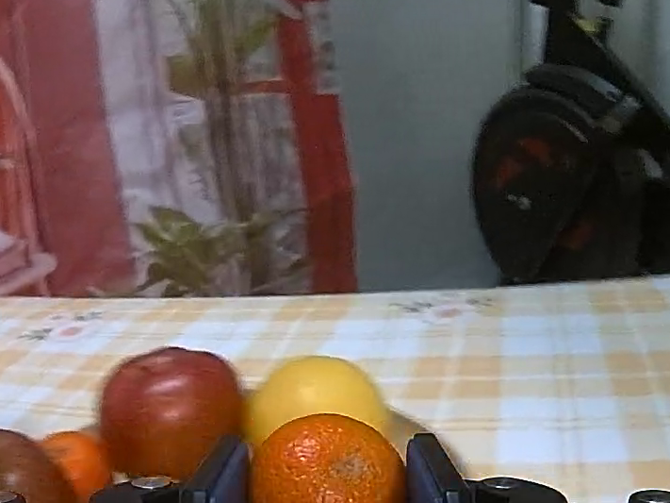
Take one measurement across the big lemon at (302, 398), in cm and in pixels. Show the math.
True size ~ 5.0 cm
Endpoints: (246, 404), (379, 391)
Apparent size = sqrt((379 - 246)**2 + (404 - 391)**2) = 134 px
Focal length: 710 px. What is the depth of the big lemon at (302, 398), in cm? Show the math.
Distance = focal length * true size / apparent size = 710 * 5.0 / 134 = 26.5 cm
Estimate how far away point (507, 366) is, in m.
0.359
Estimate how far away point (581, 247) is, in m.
1.283
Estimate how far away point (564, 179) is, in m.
1.254
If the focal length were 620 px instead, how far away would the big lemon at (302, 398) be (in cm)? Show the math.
Distance = focal length * true size / apparent size = 620 * 5.0 / 134 = 23.1 cm
